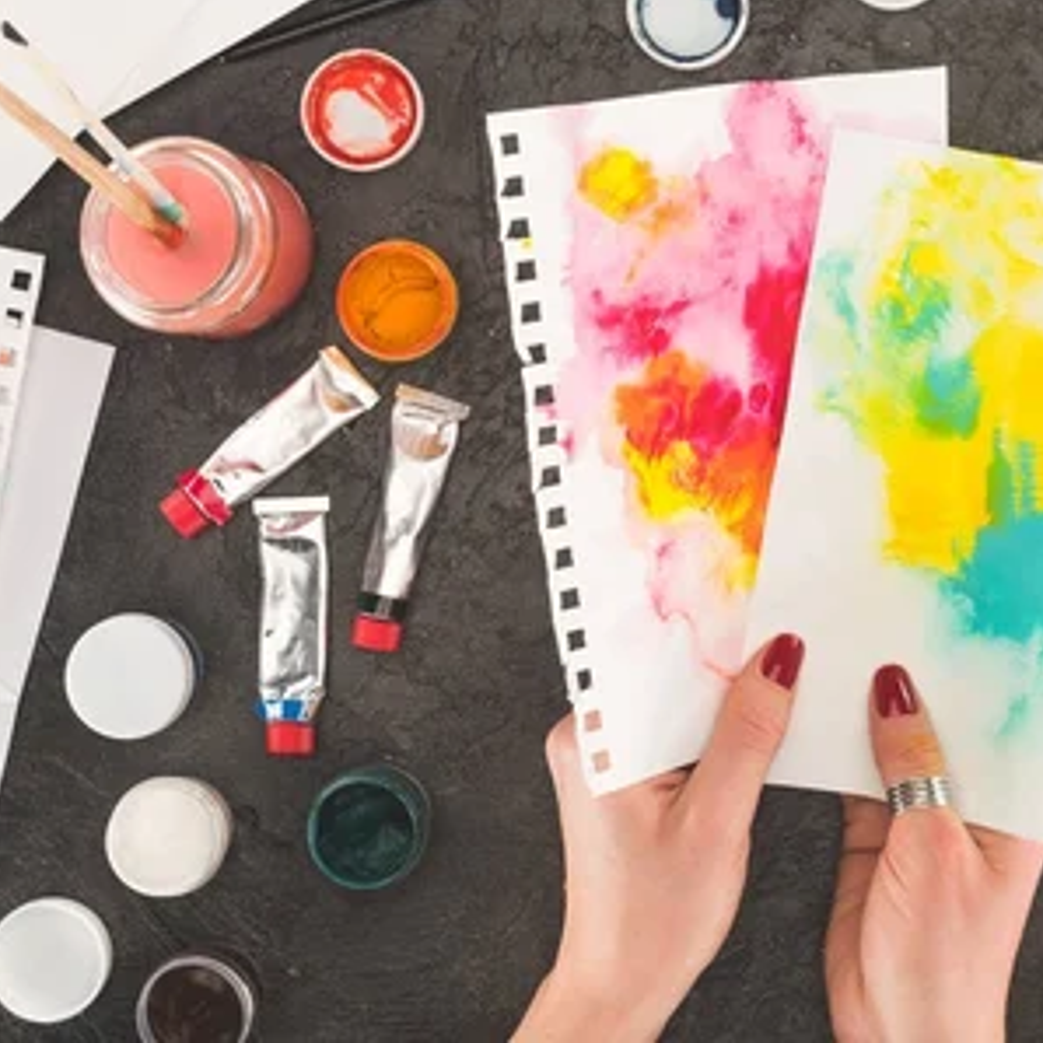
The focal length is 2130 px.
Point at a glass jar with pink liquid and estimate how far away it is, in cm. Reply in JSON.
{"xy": [211, 253], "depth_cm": 59.8}
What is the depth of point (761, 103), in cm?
62.3
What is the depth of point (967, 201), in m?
0.619
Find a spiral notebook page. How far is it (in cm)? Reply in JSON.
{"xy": [1020, 477], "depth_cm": 61.9}
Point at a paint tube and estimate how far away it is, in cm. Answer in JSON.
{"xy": [404, 512], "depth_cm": 62.7}
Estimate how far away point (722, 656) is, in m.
0.623
